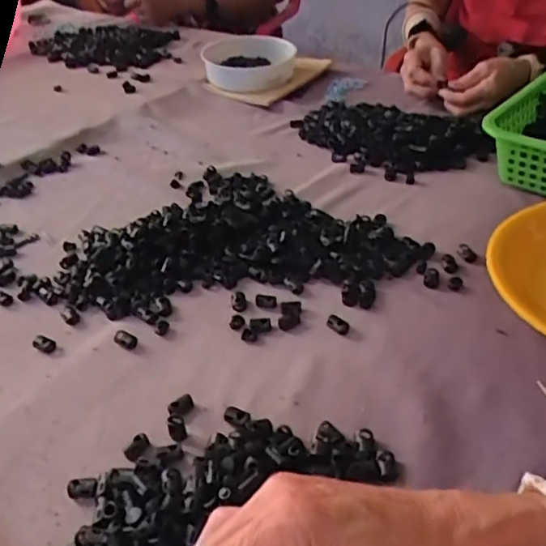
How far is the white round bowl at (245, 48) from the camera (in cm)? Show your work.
Edge pixels: (201, 57), (296, 57)
True span ~ 16.5 cm
Apparent span = 296 - 201 = 95 px
Focal length ~ 580 px
Distance from the camera = focal length * true span / apparent span = 580 * 16.5 / 95 = 100.7 cm
